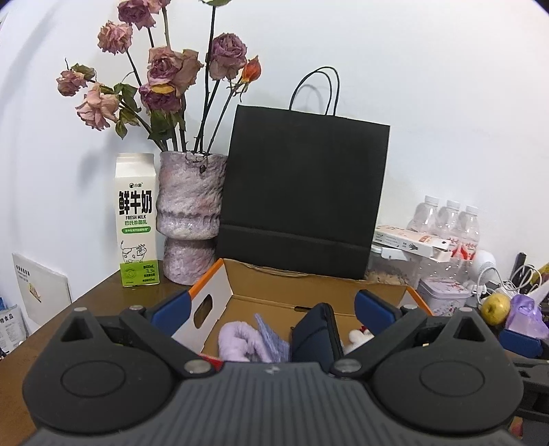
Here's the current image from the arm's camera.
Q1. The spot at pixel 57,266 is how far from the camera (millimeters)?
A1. 630 millimeters

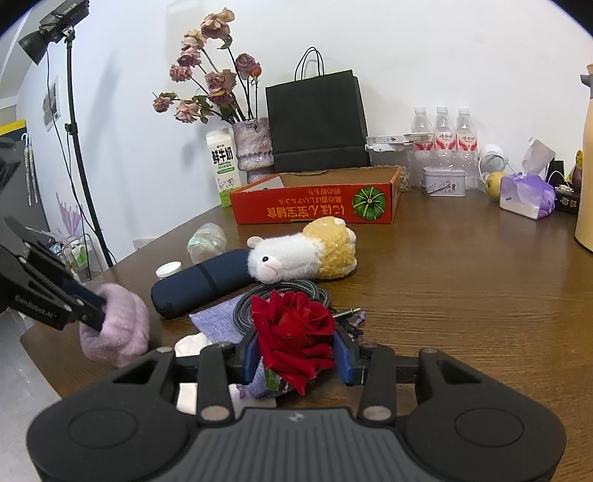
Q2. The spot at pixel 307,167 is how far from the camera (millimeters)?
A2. 709 millimeters

